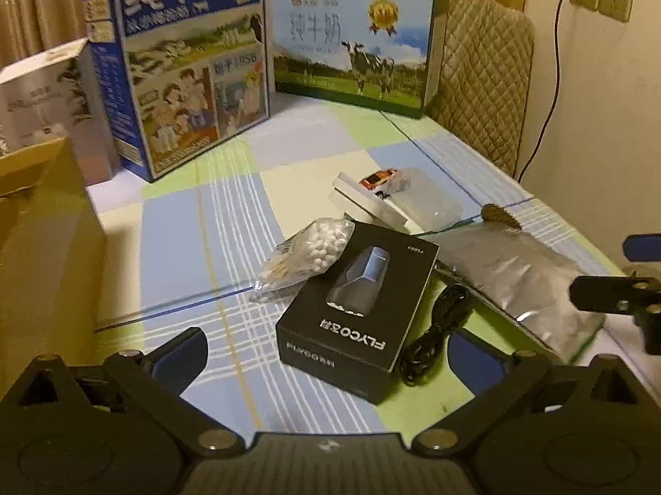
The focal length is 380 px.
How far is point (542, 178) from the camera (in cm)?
92.0
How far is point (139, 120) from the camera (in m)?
0.385
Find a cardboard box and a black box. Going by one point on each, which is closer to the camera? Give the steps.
Cardboard box: at (174, 21), depth ≈ 35.6 cm
Black box: at (345, 326), depth ≈ 24.0 cm
Comparison: 24.0 < 35.6
Closer to the camera: black box
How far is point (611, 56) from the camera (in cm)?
59.7
